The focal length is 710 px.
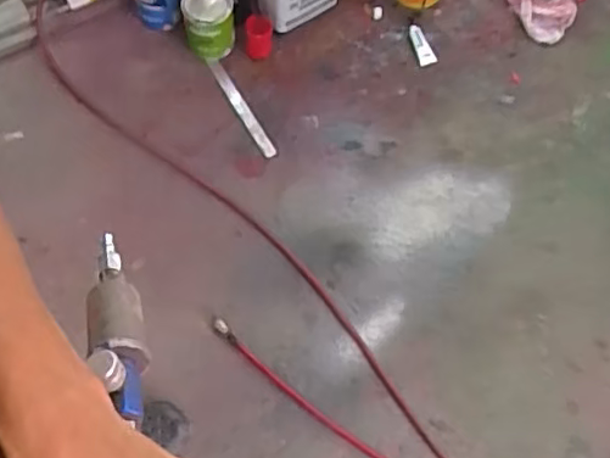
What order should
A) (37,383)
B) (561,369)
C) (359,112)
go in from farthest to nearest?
1. (359,112)
2. (561,369)
3. (37,383)

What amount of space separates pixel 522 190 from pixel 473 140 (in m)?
0.147

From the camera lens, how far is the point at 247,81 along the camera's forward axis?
1.667 metres

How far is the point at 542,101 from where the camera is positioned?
1602 mm

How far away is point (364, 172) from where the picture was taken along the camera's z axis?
1538 millimetres

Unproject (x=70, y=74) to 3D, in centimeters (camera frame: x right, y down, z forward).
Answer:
(-57.2, -37.5, 168.2)

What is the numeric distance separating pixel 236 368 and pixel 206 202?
0.356 meters

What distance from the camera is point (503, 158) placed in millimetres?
1525

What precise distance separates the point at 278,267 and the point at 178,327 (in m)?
0.236

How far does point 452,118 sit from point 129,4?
85.0 cm

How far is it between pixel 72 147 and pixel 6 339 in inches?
53.42

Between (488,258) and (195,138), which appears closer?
(488,258)

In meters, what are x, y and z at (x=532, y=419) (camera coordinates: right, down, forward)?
(0.420, 0.351, 1.347)

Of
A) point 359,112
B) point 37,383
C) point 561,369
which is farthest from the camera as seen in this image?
point 359,112

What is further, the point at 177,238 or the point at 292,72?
the point at 292,72

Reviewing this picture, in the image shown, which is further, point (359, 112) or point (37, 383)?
point (359, 112)

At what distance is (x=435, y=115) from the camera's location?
153.2 cm

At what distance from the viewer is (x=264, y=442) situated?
1.331 metres

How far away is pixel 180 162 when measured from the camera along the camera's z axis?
1571mm

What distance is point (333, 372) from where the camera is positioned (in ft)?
4.523

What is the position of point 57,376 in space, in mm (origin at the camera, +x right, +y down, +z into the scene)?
(-113, 68, 321)

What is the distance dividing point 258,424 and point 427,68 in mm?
889

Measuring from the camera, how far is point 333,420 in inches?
53.22
